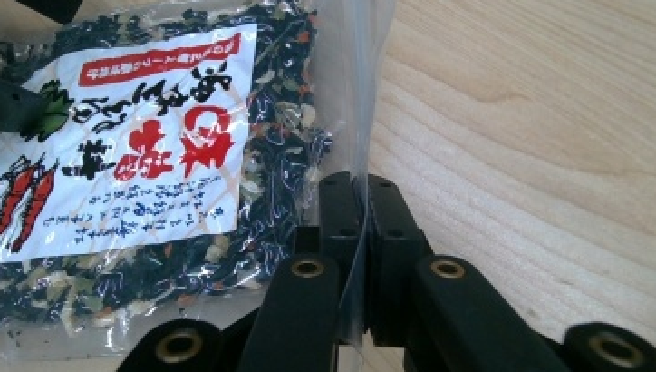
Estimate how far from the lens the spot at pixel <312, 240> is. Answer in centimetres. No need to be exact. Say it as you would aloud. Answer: nine centimetres
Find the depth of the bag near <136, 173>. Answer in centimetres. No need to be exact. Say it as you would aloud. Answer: fifteen centimetres
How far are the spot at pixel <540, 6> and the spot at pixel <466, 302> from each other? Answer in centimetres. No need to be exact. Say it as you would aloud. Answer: seventeen centimetres
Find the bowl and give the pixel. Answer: can't see any bowl
